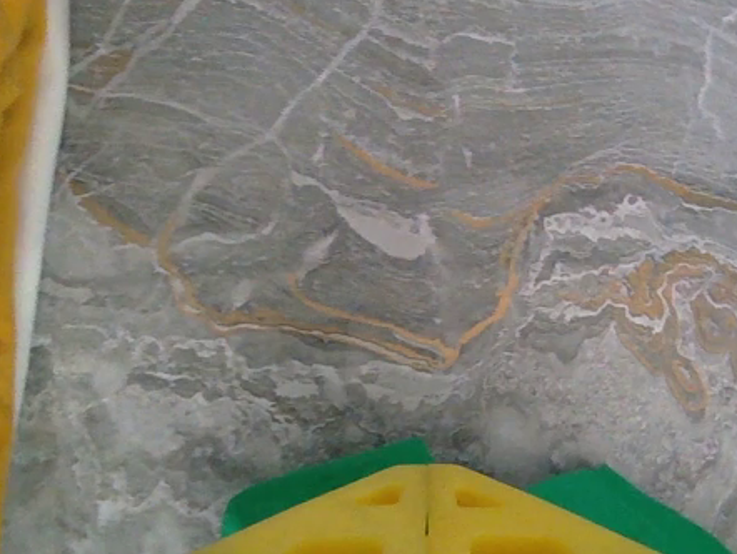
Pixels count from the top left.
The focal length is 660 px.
Q: How far does the camera sit from pixel (569, 312), in centimetres? Round it.
A: About 18cm
Q: Is pixel (676, 264) less than 10cm from the camera?
A: No
Q: If I'm looking through this camera, how far away is pixel (50, 456), in centimetres? Round it.
A: About 17cm
Q: Quick check: how far is pixel (80, 142) from pixel (676, 264), in centimetres? Round it.
A: About 17cm
Q: i need the depth for pixel (80, 142)
(Unit: centimetres) Round it.
A: About 18cm
Q: i need the depth for pixel (230, 304)
(Unit: centimetres) Round it.
A: About 18cm
